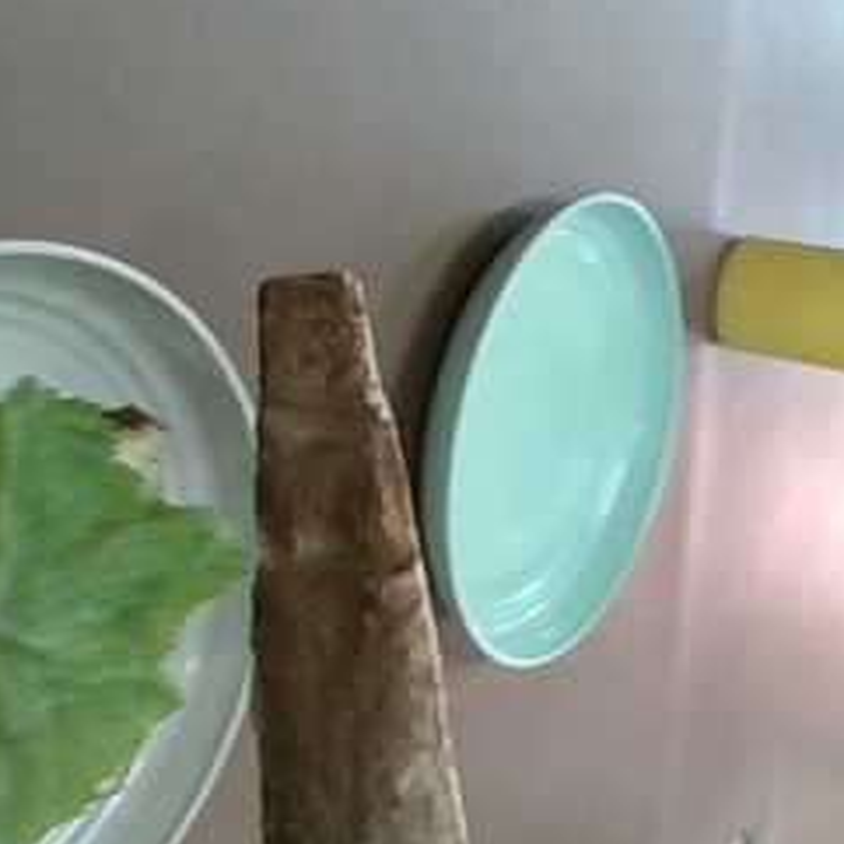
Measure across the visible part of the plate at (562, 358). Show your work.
Real size: about 19.7 cm
Opposite edges: (504, 663), (597, 196)
Size in the image = sqrt((597 - 504)^2 + (663 - 196)^2) = 476 px
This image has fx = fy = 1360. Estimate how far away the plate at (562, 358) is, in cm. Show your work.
Depth = focal length * real size / size in the image = 1360 * 19.7 / 476 = 56.3 cm
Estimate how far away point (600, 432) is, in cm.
63.8
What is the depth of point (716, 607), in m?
0.86
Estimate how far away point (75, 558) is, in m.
0.32
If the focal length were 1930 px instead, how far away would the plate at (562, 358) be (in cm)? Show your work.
Depth = focal length * real size / size in the image = 1930 * 19.7 / 476 = 79.9 cm
